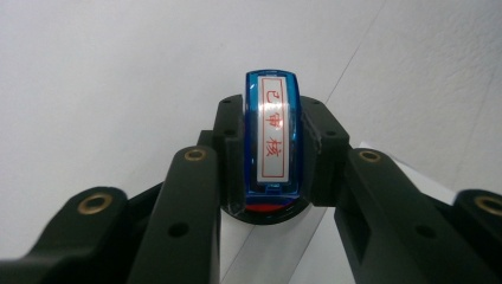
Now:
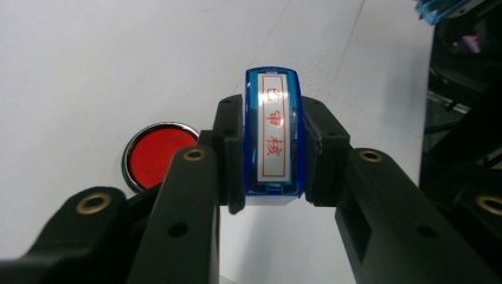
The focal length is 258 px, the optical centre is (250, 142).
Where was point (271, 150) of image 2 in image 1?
moved
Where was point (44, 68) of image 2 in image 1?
[108, 27]
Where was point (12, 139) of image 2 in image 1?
[76, 118]
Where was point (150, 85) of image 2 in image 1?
[236, 53]
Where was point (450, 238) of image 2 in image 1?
on the gripper
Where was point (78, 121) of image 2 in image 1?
[148, 99]
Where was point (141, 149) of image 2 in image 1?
hidden
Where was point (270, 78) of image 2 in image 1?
moved
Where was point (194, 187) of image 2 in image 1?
on the gripper
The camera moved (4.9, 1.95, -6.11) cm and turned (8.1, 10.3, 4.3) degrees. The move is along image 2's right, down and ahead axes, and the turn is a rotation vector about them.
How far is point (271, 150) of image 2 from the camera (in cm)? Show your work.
In image 1: it moved, so can't triangulate
Depth ≈ 9.4 cm
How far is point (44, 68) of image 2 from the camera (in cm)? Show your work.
In image 1: (108, 27)
Lens distortion: small
Without the rotation = (108, 27) rotated by (-8.1, -10.3, -4.3) degrees = (42, 70)
Shift in x = 42 − 44 = -2 px, too small to triangulate
Depth ≈ 24.3 cm
